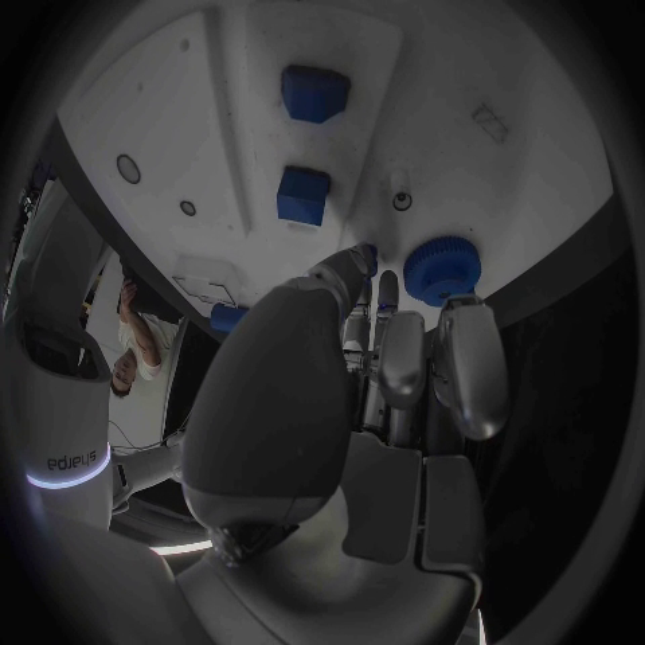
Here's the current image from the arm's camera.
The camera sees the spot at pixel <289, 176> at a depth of 7 centimeters.
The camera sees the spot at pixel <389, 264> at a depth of 14 centimeters.
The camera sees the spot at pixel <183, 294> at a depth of 24 centimeters.
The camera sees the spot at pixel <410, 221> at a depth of 10 centimeters.
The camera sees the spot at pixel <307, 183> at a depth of 7 centimeters.
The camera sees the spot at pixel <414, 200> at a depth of 9 centimeters.
